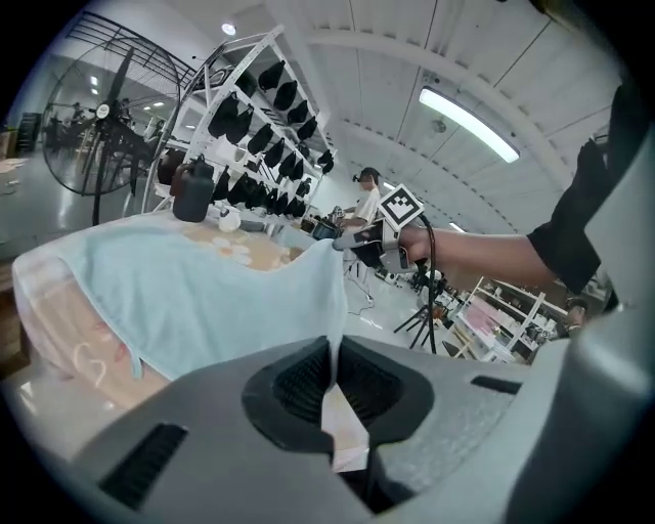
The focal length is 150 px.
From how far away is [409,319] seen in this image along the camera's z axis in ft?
6.321

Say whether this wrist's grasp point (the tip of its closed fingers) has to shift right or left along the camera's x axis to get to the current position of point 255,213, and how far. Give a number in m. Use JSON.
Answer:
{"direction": "left", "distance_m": 0.740}

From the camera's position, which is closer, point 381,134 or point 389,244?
point 389,244

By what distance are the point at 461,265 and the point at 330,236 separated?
5.680ft

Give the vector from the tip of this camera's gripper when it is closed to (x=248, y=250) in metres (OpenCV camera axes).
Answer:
(-0.302, -0.085, 0.409)

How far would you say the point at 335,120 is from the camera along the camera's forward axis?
2.458 metres

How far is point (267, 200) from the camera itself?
1458 millimetres

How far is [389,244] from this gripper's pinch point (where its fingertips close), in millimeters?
201

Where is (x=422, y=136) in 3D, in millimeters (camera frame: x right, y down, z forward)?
(1554, -2059, 1953)

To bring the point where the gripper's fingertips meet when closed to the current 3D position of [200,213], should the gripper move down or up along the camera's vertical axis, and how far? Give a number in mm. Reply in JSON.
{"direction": "up", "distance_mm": 226}

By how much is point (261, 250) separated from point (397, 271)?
19.49 inches

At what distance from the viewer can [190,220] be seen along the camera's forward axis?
451 millimetres

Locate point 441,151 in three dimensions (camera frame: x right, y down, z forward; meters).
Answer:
(1.950, -1.867, 2.012)

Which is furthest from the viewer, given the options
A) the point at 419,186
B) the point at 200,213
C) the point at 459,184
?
the point at 419,186

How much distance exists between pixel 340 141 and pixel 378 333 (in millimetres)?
4192

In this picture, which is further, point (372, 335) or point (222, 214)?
point (372, 335)

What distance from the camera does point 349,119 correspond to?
2476 millimetres

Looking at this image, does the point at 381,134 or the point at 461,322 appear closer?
the point at 461,322

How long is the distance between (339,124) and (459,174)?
2.625 m

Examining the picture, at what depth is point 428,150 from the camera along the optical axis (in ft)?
7.240

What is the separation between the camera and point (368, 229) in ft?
0.949

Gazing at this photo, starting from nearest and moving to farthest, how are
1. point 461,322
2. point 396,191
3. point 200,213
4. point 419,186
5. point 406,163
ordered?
point 396,191 → point 200,213 → point 461,322 → point 406,163 → point 419,186

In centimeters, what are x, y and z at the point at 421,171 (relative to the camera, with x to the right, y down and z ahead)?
(209.4, -200.6, 295.2)

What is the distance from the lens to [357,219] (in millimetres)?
1567

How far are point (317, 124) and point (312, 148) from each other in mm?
811

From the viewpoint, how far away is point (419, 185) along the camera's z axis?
3621mm

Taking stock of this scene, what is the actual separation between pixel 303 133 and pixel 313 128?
116 mm
